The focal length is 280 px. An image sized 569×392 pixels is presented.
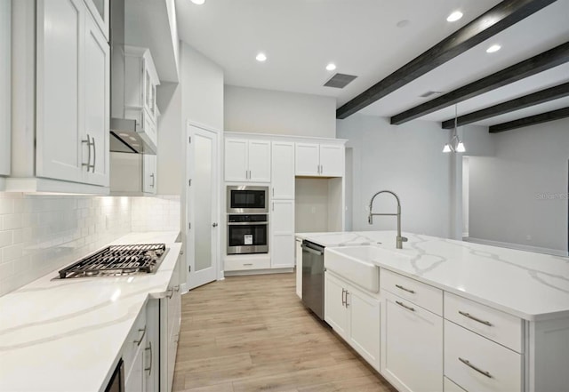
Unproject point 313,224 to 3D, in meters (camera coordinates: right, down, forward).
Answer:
(0.61, 0.60, 6.03)

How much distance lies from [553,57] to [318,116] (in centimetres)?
352

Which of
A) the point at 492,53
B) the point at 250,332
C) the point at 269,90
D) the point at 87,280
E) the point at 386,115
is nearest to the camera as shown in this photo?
the point at 87,280

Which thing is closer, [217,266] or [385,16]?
[385,16]

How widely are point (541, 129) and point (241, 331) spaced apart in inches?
342

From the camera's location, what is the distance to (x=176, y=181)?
3.76m

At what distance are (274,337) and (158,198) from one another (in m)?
2.26

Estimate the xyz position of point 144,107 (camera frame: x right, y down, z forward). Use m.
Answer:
(-1.06, -0.67, 2.15)

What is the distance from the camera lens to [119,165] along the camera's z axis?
8.38 feet

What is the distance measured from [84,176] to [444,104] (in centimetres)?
622

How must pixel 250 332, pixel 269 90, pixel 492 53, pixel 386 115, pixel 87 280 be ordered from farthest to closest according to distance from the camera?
pixel 386 115 → pixel 269 90 → pixel 492 53 → pixel 250 332 → pixel 87 280

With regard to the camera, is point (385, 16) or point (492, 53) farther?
point (492, 53)

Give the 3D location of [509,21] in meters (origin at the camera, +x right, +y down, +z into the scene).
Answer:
(2.32, -1.79, 2.92)

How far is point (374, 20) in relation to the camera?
3.35m

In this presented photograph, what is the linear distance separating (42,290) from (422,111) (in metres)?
6.68

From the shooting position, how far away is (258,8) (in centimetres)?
316

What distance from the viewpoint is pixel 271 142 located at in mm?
4984

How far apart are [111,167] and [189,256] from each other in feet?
6.00

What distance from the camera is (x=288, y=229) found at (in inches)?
200

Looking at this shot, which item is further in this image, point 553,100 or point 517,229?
point 517,229

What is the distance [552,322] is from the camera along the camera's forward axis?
1134mm

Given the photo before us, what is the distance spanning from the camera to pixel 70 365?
746mm

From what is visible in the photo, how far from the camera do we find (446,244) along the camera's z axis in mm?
2543
